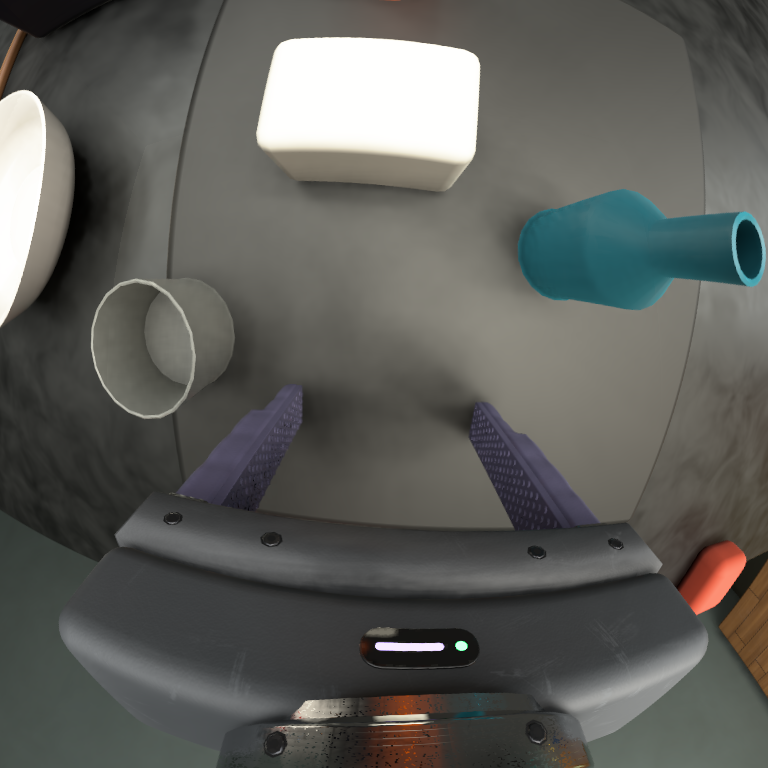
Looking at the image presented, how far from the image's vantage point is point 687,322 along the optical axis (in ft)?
0.623

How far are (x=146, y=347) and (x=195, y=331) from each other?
0.266 ft

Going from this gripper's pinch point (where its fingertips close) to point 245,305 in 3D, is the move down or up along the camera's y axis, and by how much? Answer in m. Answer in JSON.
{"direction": "up", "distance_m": 0.062}

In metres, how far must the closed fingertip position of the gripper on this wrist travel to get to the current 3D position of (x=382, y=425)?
0.009

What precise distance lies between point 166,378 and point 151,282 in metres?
0.082

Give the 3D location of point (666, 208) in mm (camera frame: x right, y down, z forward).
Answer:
(195, -121, 167)

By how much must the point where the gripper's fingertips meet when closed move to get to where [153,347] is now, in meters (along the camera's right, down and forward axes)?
(-0.151, -0.040, -0.015)

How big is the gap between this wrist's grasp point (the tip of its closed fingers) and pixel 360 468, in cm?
4.2

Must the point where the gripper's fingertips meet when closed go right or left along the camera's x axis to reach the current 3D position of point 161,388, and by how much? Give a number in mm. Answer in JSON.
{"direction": "left", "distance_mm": 138}

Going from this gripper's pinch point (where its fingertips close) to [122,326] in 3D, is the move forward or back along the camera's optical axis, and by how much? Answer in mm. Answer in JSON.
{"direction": "back", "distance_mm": 42}

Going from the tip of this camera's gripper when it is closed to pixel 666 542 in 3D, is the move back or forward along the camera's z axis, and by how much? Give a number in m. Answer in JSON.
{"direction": "forward", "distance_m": 0.078}

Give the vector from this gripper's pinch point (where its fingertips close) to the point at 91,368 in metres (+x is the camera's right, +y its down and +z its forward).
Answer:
(-0.247, -0.030, 0.016)

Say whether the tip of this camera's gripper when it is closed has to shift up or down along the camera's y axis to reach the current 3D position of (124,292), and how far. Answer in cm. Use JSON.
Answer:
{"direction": "up", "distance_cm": 6.5}

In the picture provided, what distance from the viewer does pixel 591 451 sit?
0.218 metres

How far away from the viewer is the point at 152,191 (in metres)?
0.186

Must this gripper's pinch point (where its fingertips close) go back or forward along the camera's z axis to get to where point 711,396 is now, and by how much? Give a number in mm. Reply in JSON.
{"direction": "forward", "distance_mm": 26}

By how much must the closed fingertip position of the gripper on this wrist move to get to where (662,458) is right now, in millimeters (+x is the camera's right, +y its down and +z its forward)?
(256, 52, 43)

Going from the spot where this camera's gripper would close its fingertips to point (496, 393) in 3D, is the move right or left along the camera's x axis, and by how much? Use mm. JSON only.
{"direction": "right", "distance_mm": 65}

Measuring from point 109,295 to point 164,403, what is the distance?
67 millimetres

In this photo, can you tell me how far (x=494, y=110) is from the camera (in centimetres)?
15.4
